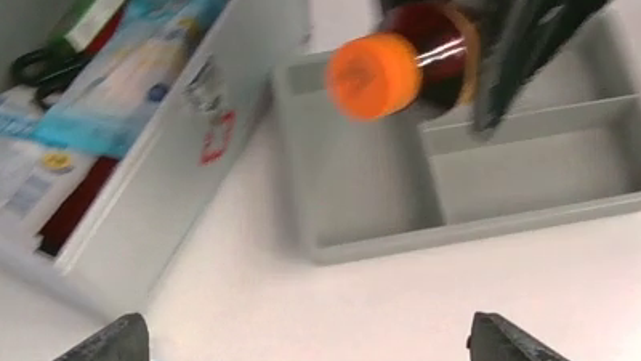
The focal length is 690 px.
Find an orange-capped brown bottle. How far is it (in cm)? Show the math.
Location: (411, 66)
Opposite edges: (325, 70), (481, 52)
Size in the image = sqrt((481 - 325)**2 + (70 - 52)**2) = 157 px
Actual size ~ 5.9 cm
Depth = focal length * actual size / size in the image = 690 * 5.9 / 157 = 25.9 cm
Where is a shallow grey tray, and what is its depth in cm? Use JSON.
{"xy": [401, 186], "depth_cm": 45.7}
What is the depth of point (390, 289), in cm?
43.4
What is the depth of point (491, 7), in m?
0.243
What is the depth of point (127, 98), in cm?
42.3
